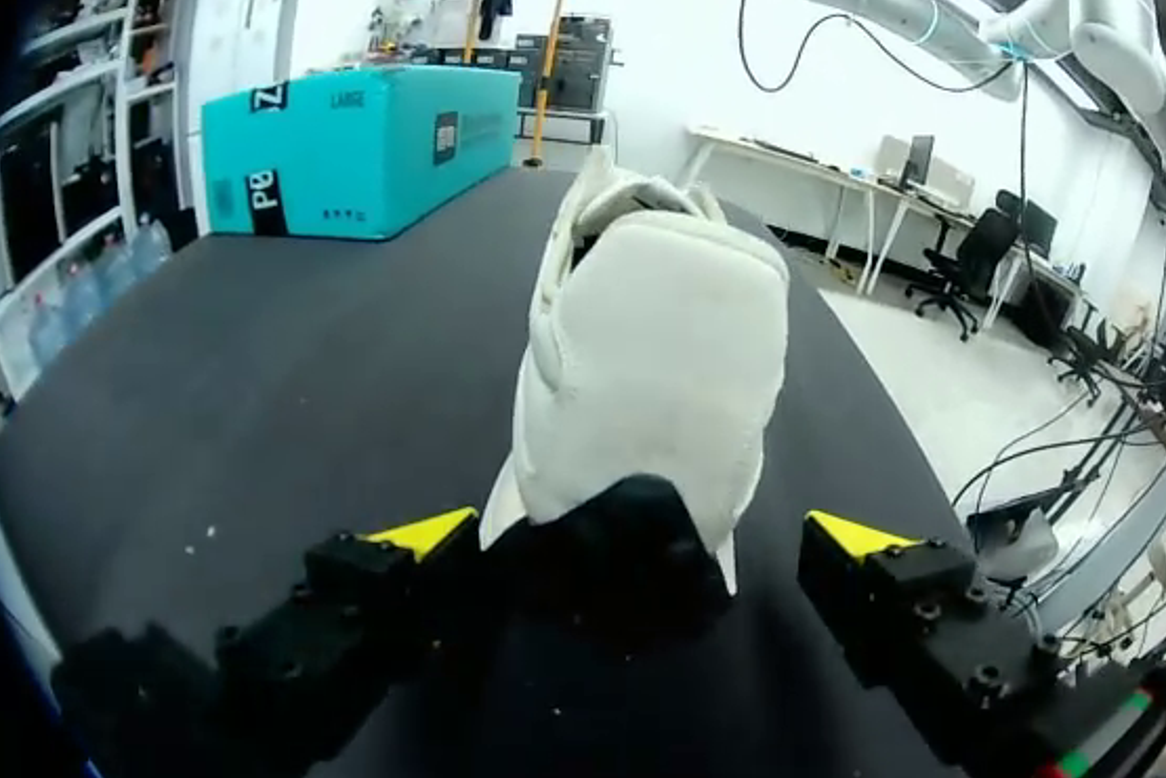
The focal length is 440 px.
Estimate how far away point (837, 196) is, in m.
2.980
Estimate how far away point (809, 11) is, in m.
2.165
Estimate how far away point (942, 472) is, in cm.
135.1
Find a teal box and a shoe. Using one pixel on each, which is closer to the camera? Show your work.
Teal box: at (328, 154), depth ≈ 28.7 cm
Shoe: at (652, 373), depth ≈ 8.9 cm
Comparison: 8.9 < 28.7
Closer to the camera: shoe
